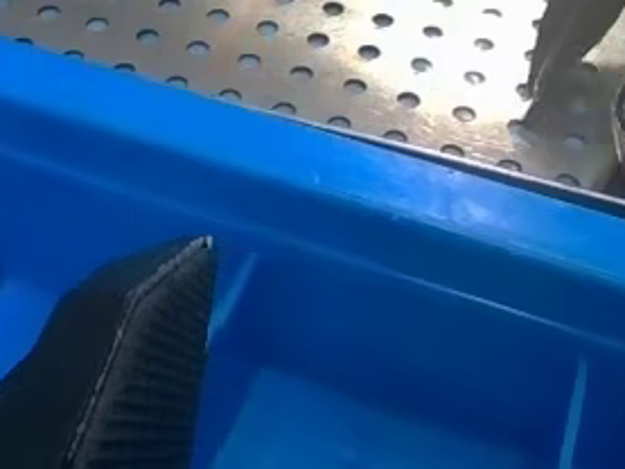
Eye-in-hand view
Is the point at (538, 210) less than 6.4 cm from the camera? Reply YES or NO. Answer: NO
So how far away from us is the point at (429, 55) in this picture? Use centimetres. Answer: The point at (429, 55) sits about 25.9 cm away.
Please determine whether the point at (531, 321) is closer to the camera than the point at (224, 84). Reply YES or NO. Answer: YES
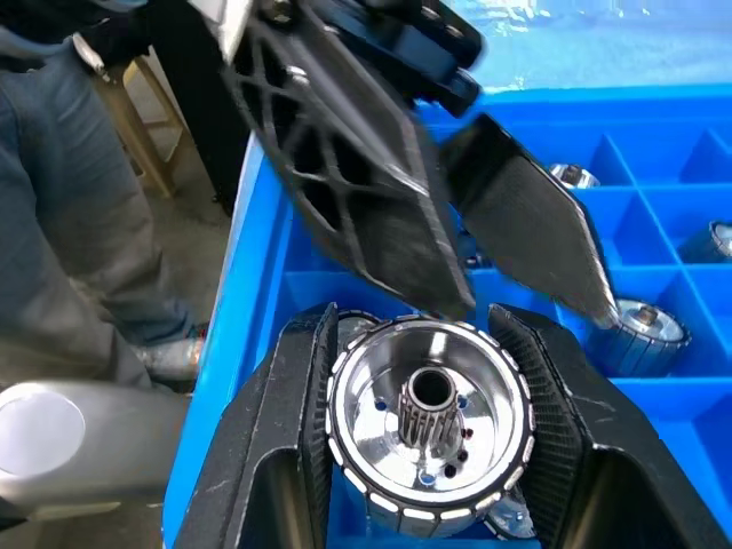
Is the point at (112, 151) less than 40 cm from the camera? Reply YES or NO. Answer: NO
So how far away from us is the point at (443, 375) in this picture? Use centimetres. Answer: The point at (443, 375) sits about 7.4 cm away.
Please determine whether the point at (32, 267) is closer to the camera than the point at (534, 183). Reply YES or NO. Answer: NO
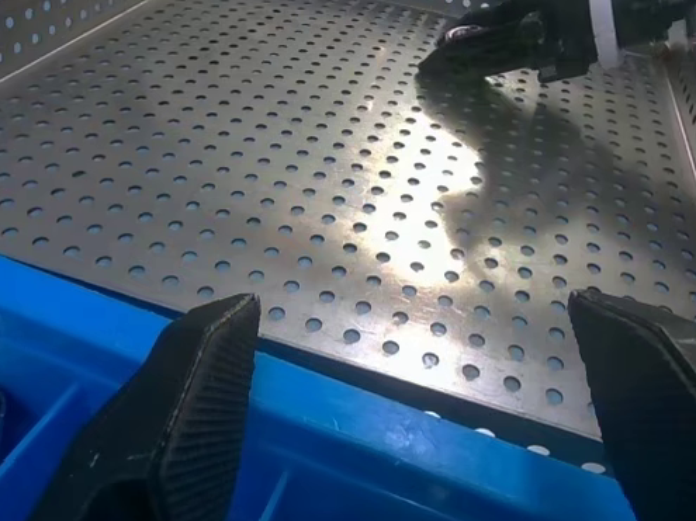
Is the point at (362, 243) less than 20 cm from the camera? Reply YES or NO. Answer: NO
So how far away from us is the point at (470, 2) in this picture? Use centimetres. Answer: The point at (470, 2) sits about 46.7 cm away.
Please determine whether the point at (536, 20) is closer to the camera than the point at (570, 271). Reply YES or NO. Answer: NO
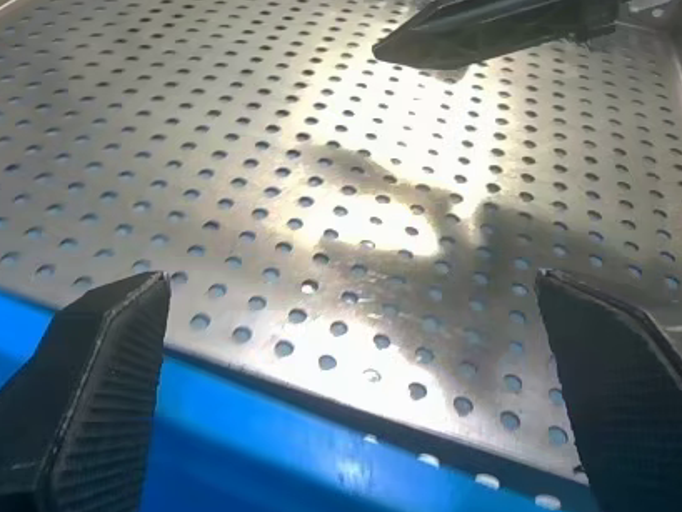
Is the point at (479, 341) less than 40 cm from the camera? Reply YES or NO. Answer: YES
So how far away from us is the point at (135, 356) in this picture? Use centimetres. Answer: The point at (135, 356) sits about 8.8 cm away.
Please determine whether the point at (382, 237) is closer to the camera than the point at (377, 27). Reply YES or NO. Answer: YES
